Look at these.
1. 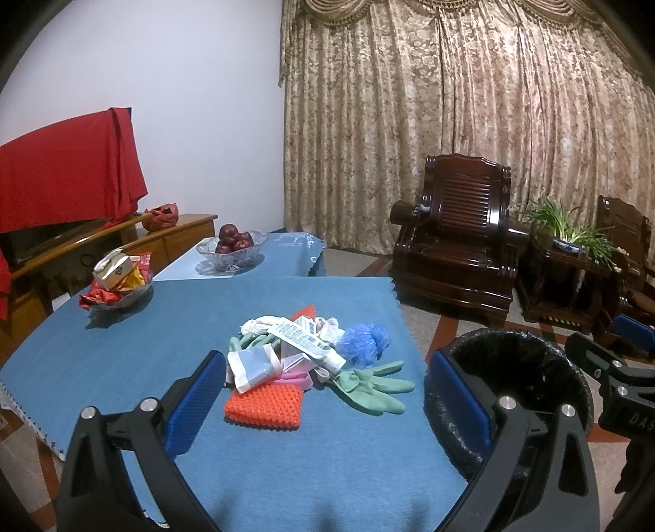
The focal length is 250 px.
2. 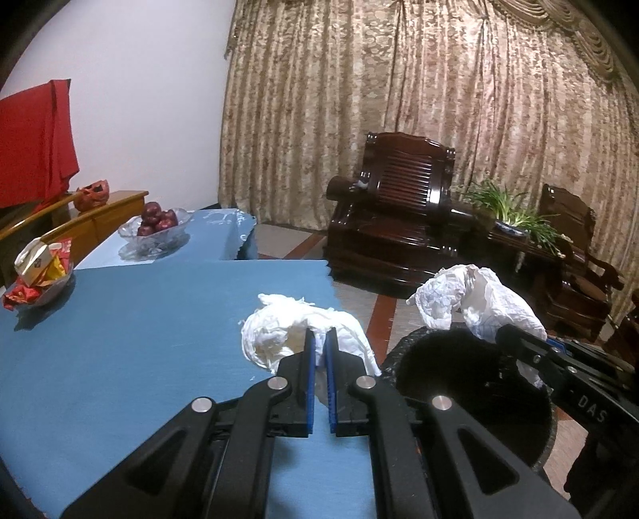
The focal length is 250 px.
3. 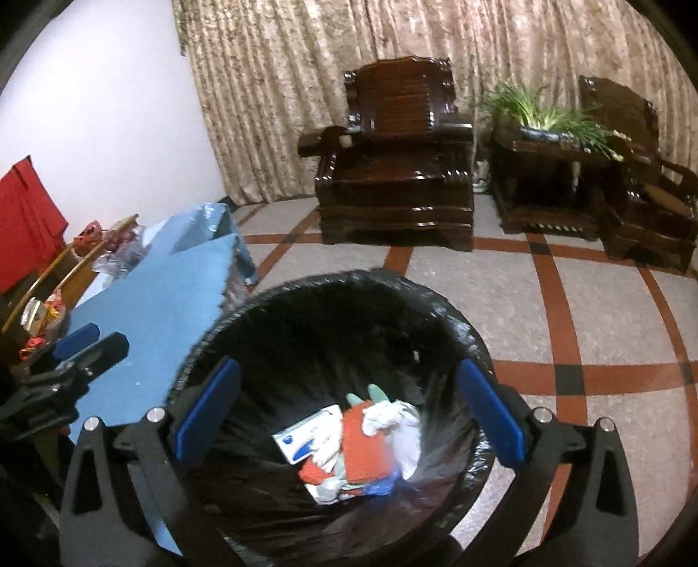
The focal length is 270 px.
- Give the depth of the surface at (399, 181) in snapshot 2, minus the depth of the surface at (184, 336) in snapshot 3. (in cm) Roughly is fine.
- 133 cm
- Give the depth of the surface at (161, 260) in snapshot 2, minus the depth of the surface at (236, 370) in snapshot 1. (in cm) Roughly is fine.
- 26 cm
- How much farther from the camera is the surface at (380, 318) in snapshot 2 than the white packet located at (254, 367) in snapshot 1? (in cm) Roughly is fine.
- 91 cm
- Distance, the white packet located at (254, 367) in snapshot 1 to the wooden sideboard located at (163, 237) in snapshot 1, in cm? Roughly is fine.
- 131 cm
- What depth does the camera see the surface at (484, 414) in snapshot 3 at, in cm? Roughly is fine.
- 9 cm
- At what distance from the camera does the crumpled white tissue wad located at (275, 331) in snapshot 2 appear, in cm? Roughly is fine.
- 13 cm
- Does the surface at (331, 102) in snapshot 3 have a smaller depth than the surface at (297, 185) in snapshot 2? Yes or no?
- Yes
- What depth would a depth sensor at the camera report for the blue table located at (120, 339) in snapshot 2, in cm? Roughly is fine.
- 33 cm
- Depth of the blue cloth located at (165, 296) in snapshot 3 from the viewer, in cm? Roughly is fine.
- 47 cm
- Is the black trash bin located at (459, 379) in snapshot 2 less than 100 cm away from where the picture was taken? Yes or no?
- Yes
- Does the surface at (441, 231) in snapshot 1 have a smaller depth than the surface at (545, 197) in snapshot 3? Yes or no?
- No
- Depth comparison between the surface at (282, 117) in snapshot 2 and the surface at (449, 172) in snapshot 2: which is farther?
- The surface at (282, 117) in snapshot 2
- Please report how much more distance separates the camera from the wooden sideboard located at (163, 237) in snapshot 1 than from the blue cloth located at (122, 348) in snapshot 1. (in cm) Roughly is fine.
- 82 cm
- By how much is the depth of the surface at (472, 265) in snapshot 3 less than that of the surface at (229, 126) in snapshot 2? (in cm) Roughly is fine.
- 104 cm
